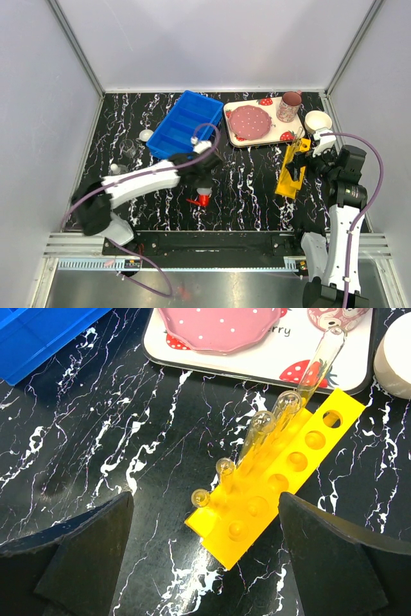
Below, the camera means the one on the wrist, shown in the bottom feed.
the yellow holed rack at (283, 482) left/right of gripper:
right
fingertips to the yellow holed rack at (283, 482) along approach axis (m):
0.07
